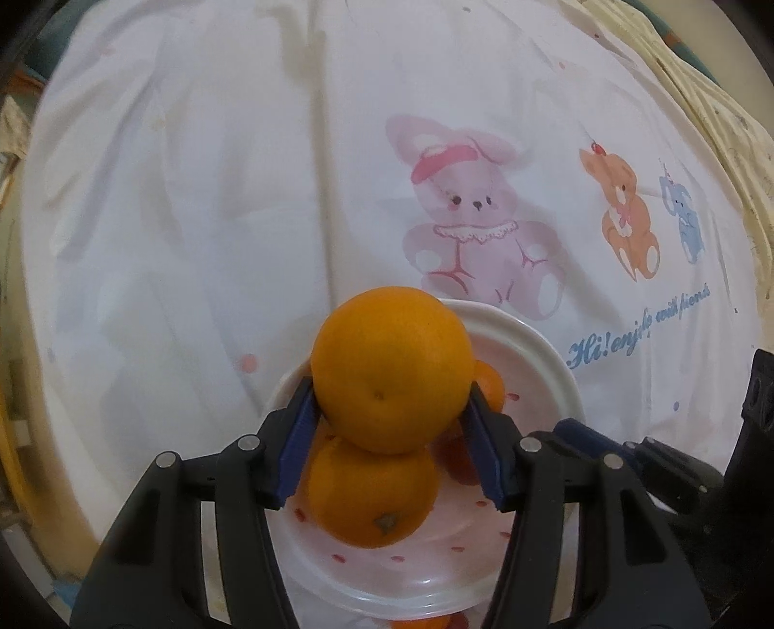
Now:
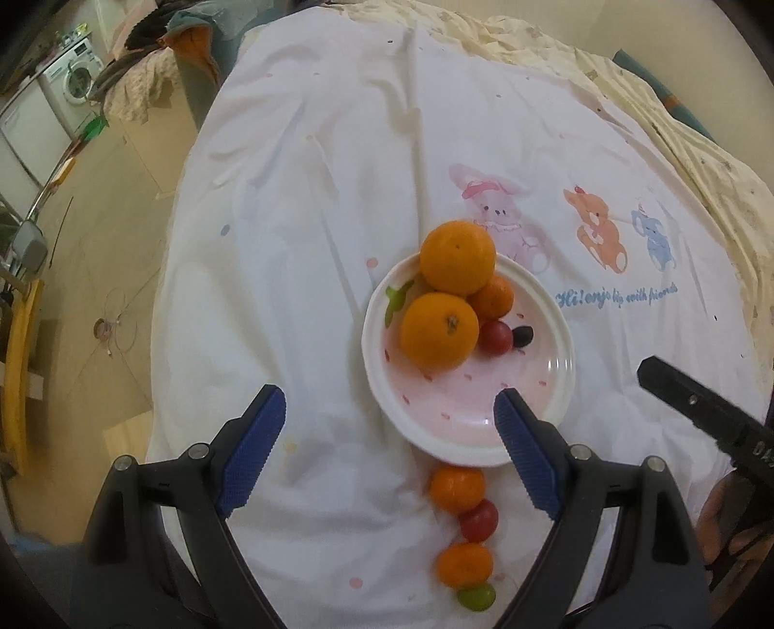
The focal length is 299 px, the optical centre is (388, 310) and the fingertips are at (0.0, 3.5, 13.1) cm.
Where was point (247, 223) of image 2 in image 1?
[68, 336]
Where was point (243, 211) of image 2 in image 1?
[61, 316]
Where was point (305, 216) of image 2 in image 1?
[137, 288]
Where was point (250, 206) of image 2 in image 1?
[72, 299]
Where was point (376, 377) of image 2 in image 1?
[288, 558]
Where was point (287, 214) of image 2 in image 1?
[116, 291]
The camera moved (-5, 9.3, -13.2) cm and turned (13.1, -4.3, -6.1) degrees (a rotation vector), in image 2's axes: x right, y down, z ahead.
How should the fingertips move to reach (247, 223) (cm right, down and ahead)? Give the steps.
Match in image 1: (68, 336)
Lens distortion: too large to triangulate
Depth ≈ 23.2 cm
Right of the camera ≈ -12.4 cm
Down from the camera ≈ -7.6 cm
Offset = (right, down, depth) − fingertips = (-12.4, -7.6, 23.2) − (0.0, 3.5, 13.1) = (-12.4, -11.1, 10.1) cm
Between the fingers? no
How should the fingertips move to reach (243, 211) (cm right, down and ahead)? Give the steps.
Match in image 1: (61, 316)
Lens distortion: too large to triangulate
Depth ≈ 23.2 cm
Right of the camera ≈ -12.9 cm
Down from the camera ≈ -8.8 cm
Offset = (right, down, depth) − fingertips = (-12.9, -8.8, 23.2) − (0.0, 3.5, 13.1) = (-12.9, -12.3, 10.1) cm
Between the fingers? no
